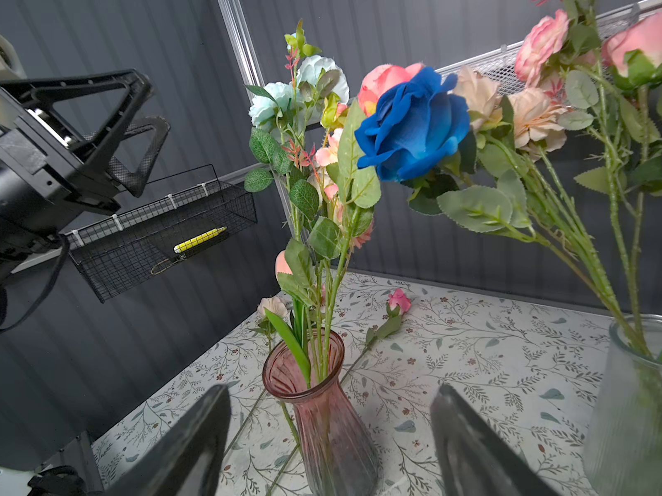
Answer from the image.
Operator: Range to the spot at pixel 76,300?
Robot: 60.2 cm
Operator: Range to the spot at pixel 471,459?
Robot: 7.4 cm
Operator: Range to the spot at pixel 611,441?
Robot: 29.2 cm
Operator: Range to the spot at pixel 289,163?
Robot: 34.5 cm
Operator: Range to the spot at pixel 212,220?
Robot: 78.5 cm
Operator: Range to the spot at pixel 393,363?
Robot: 55.7 cm
